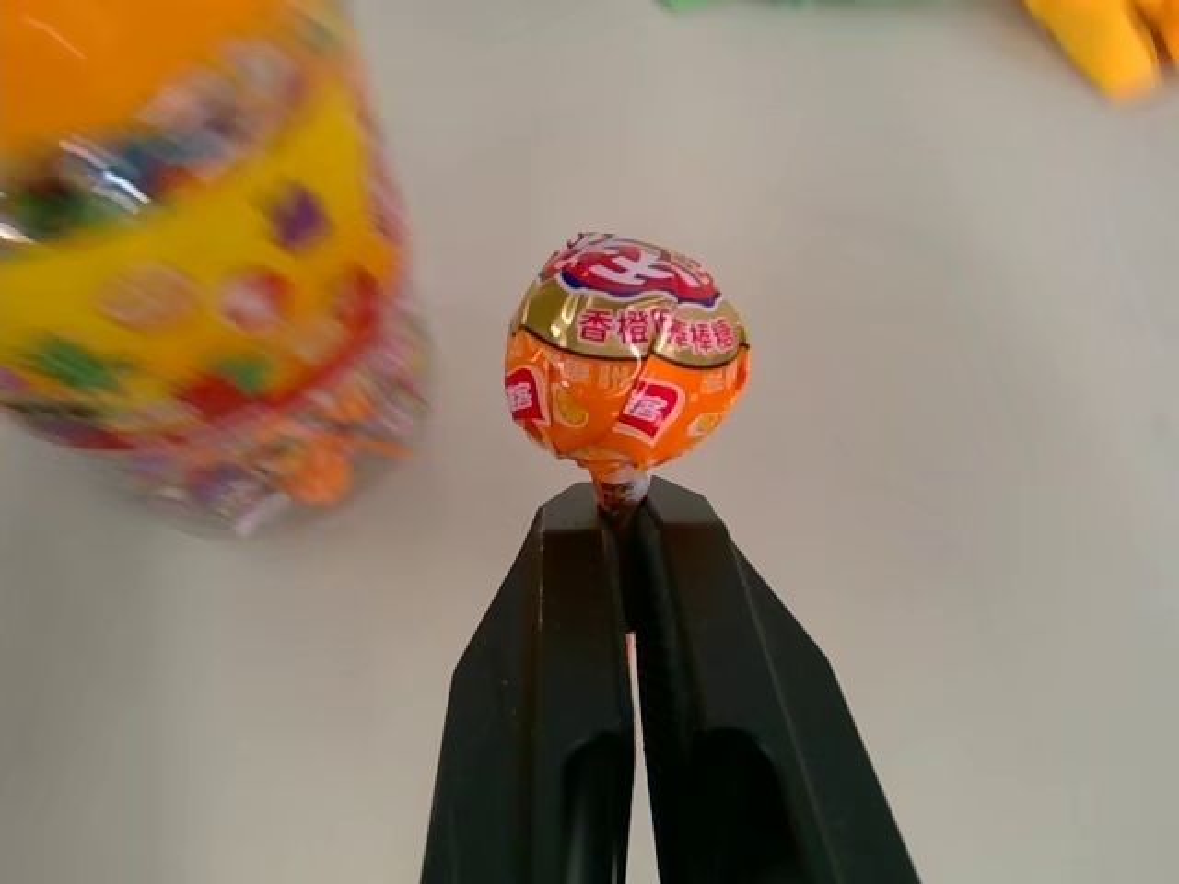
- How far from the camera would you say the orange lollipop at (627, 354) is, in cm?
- 7.9 centimeters.
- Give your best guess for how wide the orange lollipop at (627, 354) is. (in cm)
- 2.8 centimeters.
